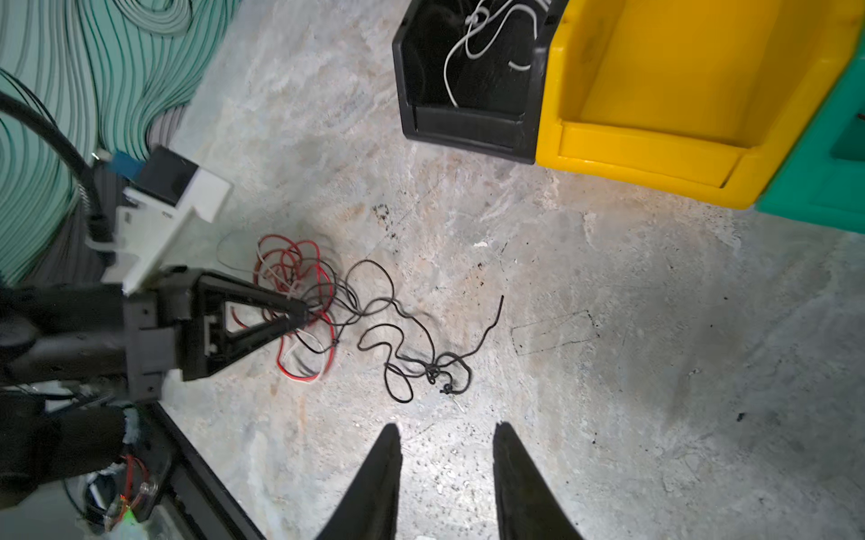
| sideways offset of the black bin @ (467,126) from fingertips | right by 2.1 cm |
| gripper translation to the yellow bin @ (656,154) | right by 12.3 cm; up by 6.2 cm; forward by 12.0 cm |
| vertical aim offset for the black bin @ (467,126), gripper frame | up by 7.2 cm |
